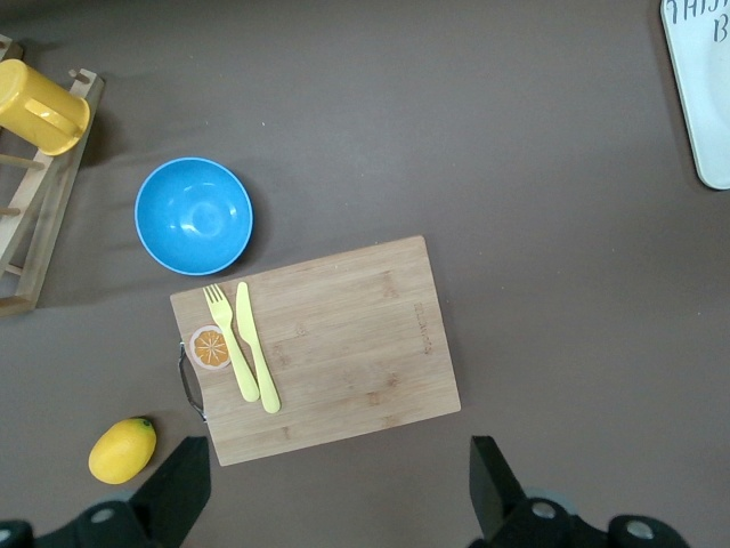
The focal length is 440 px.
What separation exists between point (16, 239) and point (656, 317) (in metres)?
0.790

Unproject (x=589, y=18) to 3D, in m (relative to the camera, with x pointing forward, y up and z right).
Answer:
(0.545, 0.324, 0.275)

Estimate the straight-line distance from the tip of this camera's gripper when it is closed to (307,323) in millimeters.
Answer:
404

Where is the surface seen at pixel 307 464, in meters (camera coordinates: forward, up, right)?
(0.595, -0.250, -0.083)

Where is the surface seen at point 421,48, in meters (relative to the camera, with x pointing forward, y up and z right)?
(0.544, 0.285, 0.065)

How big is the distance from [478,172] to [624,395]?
1.187ft

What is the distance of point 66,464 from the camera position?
58.6 centimetres

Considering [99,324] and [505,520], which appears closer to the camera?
[505,520]

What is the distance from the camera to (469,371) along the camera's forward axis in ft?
1.928

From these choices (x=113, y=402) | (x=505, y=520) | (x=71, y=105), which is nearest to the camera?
(x=505, y=520)

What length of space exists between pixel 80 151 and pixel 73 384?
0.980ft

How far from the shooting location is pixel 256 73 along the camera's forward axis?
541 mm

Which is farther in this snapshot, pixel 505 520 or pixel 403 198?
pixel 403 198

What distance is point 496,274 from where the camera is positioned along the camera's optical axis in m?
0.575

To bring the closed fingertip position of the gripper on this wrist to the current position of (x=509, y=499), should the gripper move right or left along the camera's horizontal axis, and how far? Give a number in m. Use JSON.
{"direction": "right", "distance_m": 0.047}

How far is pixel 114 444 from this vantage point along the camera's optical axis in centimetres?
52.9

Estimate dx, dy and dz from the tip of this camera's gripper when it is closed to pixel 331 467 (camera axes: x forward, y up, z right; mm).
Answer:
(433, -193, -40)

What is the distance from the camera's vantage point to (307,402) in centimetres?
57.5

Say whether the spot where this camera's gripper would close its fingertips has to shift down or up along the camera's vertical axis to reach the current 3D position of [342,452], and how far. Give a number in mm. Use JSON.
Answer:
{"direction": "down", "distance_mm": 172}

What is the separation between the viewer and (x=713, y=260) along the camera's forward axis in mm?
582

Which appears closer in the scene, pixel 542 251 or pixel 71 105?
pixel 71 105

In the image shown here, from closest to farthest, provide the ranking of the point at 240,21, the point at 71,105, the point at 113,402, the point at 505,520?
the point at 505,520 < the point at 71,105 < the point at 240,21 < the point at 113,402

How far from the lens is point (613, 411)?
1.966 feet

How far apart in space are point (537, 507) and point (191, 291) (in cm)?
52.2

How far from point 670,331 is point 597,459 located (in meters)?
0.201

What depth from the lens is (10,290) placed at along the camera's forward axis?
1.822 feet

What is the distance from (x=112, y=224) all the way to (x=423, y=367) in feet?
1.431
